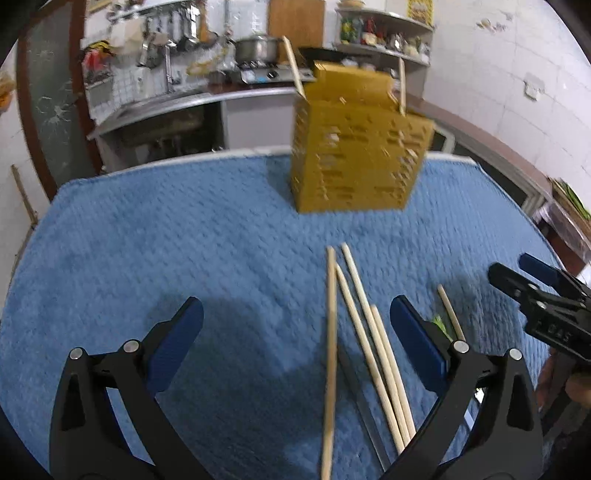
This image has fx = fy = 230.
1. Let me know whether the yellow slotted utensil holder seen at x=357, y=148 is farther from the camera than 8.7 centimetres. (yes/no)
Yes.
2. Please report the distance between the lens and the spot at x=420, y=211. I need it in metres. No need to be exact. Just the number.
0.29
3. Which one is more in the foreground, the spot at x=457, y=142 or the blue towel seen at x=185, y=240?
blue towel seen at x=185, y=240
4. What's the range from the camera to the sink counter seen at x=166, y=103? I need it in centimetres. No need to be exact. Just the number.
74
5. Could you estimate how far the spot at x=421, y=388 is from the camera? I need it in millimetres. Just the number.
131
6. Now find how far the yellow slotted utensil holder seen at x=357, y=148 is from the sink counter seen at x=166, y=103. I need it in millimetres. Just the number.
928
